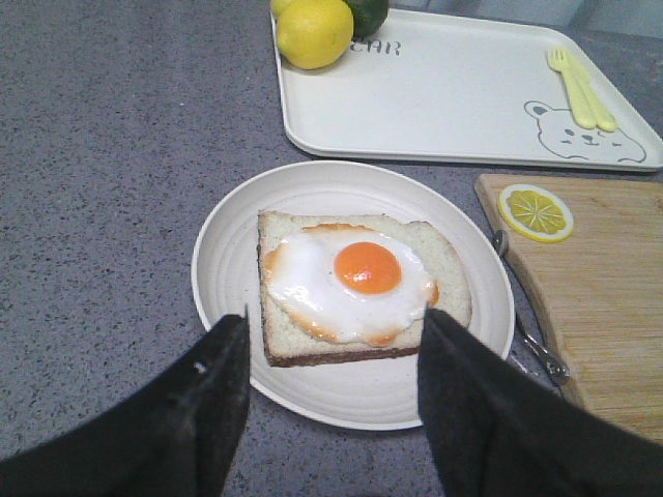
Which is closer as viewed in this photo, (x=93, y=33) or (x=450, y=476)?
(x=450, y=476)

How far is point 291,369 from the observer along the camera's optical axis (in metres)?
0.288

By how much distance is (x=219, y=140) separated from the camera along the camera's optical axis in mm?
414

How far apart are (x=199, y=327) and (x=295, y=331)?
0.059m

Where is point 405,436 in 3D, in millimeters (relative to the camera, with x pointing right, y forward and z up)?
(40, 279, -115)

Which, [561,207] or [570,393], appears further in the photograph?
[561,207]

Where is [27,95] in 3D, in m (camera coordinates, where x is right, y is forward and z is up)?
(-0.244, 0.409, 0.104)

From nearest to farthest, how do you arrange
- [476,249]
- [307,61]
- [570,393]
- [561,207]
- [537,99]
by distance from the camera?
[570,393] < [476,249] < [561,207] < [307,61] < [537,99]

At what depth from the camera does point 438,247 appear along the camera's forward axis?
1.140 feet

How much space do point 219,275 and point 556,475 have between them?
0.270m

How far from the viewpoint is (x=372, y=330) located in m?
0.294

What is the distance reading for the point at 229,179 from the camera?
386 mm

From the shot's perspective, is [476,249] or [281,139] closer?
[476,249]

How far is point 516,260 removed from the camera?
0.366 m

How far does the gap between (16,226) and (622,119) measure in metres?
0.564

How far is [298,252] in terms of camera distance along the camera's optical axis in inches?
12.43

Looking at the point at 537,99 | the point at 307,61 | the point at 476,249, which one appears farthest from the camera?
the point at 537,99

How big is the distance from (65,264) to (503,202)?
0.310m

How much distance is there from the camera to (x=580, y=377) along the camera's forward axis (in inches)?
11.99

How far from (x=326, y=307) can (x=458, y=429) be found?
0.206m

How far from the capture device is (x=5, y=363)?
0.265 metres

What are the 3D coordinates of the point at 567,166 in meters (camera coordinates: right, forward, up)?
(0.214, 0.466, 0.054)

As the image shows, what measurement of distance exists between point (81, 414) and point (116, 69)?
0.312 metres
